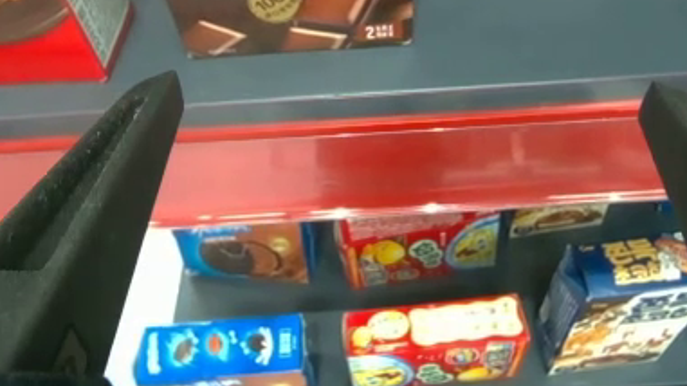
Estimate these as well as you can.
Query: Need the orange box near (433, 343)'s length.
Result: 5.5 in.
